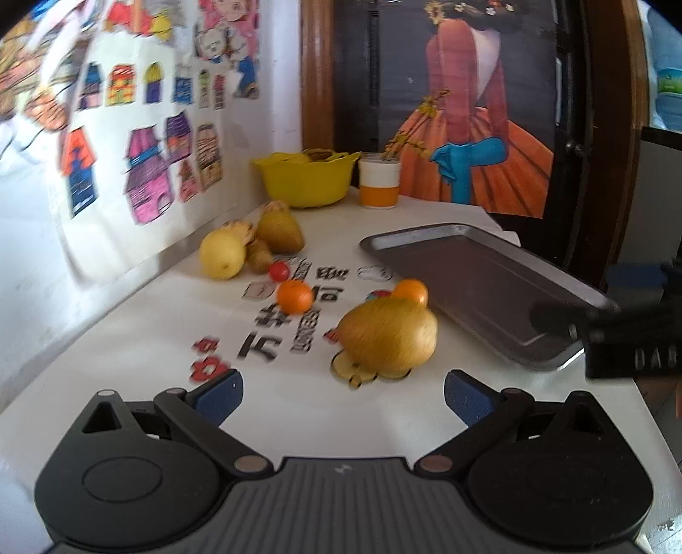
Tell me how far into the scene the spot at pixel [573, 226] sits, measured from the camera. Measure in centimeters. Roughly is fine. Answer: It's about 90 cm away.
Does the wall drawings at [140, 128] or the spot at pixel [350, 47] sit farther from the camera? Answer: The spot at pixel [350, 47] is further.
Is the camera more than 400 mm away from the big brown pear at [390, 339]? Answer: No
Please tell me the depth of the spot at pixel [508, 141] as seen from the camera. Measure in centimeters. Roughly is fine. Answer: Around 80 cm.
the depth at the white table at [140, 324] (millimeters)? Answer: Approximately 247 mm.
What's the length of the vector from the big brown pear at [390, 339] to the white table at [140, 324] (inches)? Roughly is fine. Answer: Around 9 in.
